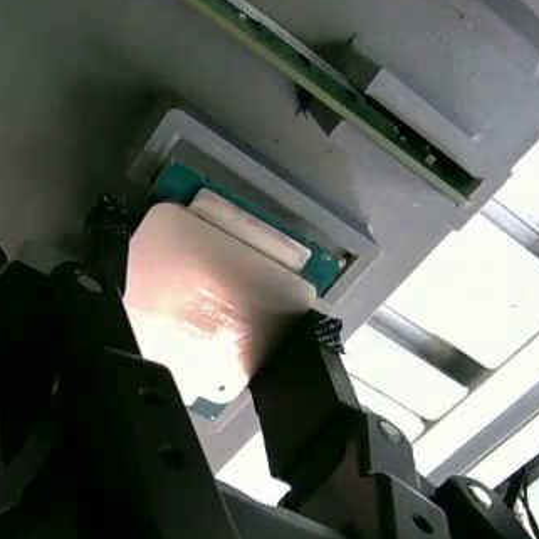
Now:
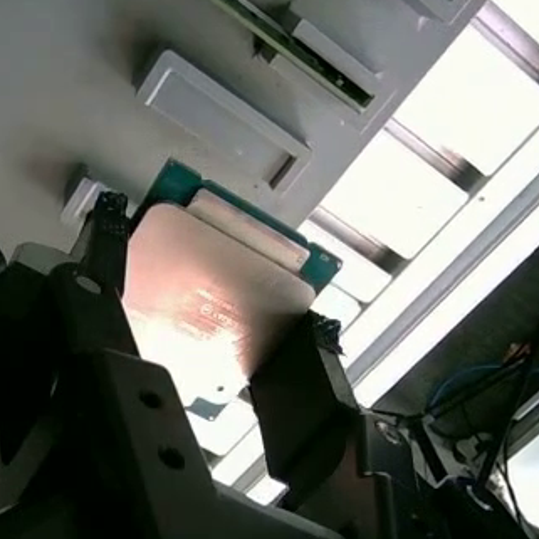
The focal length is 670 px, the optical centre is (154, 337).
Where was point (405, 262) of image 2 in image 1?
[488, 373]
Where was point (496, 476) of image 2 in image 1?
[517, 504]
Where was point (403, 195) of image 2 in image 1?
[492, 292]
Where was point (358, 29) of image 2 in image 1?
[450, 75]
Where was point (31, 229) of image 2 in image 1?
out of view
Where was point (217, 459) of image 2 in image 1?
out of view
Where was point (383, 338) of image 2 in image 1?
[451, 461]
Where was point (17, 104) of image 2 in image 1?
out of view
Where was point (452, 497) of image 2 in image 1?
on the gripper
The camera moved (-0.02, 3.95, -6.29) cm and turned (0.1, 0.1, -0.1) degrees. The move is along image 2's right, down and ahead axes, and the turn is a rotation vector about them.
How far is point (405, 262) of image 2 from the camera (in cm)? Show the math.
Match in image 1: (488, 373)
Lens distortion: small
Corrected for the turn = (488, 373) rotated by (-0.1, -0.1, 0.1) degrees = (487, 375)
Parallax in y = 375 - 262 = 113 px
Pixels from centre = 375 - 337 = 38 px
Depth = (focal length * move down - pixels from centre * move ahead) / parallax = (670 * 3.95 - 38 * (-6.29)) / 113 = (2646.5 - (-239.02)) / 113 = 2885.52 / 113 = 25.5 cm
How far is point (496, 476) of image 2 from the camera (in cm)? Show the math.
Match in image 1: (517, 504)
Lens distortion: small
Corrected for the turn = (517, 504) rotated by (-0.1, -0.1, 0.1) degrees = (515, 506)
Parallax in y = 506 - 476 = 30 px
Pixels from centre = 506 - 337 = 169 px
Depth = (focal length * move down - pixels from centre * move ahead) / parallax = (670 * 3.95 - 169 * (-6.29)) / 30 = (2646.5 - (-1063.01)) / 30 = 3709.51 / 30 = 123.7 cm
